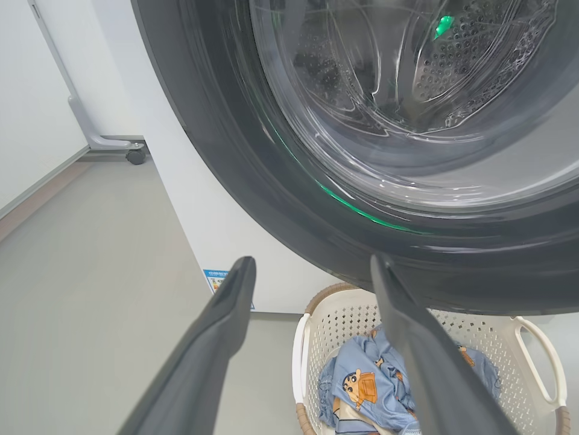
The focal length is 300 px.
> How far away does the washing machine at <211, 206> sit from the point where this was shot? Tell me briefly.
38.0 cm or so.
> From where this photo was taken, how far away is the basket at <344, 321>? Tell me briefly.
44.3 cm from the camera.
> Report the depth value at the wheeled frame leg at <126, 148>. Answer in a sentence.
The camera is 101.8 cm from the wheeled frame leg at <126, 148>.
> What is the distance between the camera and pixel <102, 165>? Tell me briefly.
Roughly 101.2 cm from the viewpoint.
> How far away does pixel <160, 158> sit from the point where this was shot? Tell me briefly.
Looks like 34.4 cm.
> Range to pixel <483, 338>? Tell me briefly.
About 39.6 cm from the camera.
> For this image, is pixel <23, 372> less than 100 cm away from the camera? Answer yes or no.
yes
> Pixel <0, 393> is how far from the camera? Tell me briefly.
Around 44.1 cm.
